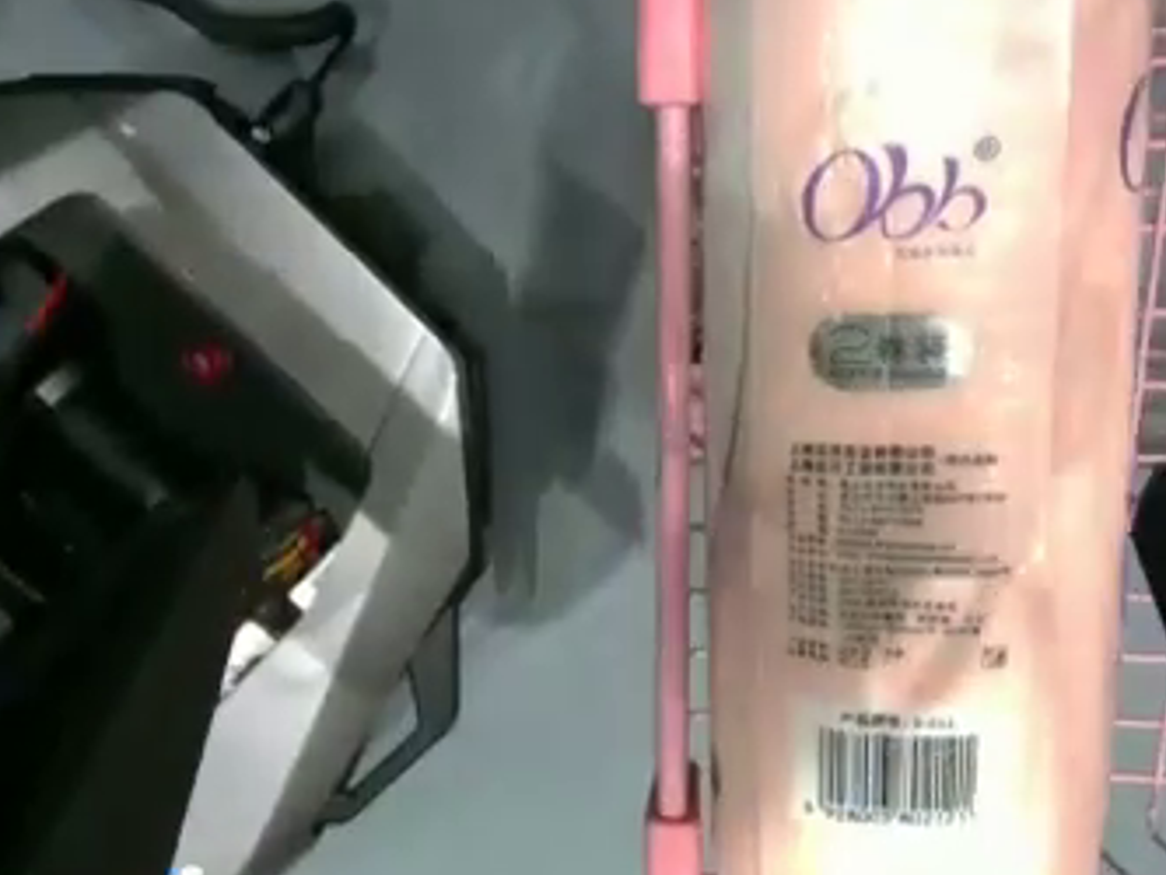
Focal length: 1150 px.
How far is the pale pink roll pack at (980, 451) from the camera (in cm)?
20.3
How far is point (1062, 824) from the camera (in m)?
0.215
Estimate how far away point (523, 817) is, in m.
1.065
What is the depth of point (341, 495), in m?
0.757
